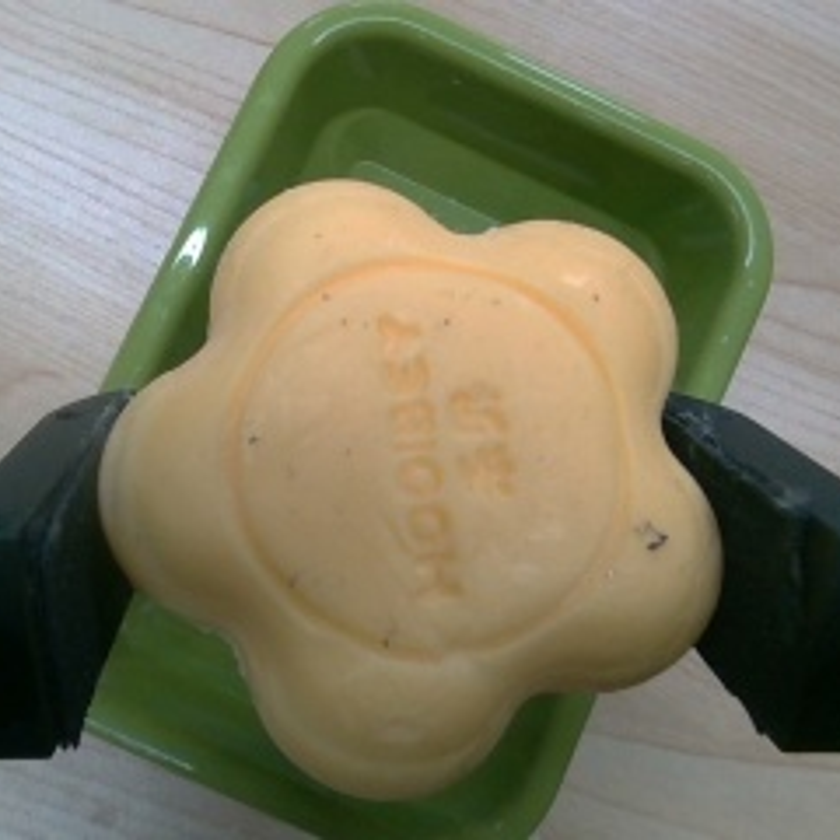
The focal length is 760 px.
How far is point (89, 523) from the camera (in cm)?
7.8
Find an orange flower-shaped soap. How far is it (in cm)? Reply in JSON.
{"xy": [404, 502], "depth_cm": 6.5}
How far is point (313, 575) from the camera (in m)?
0.066
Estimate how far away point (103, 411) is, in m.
0.088
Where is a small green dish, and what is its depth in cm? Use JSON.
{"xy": [390, 103], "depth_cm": 13.7}
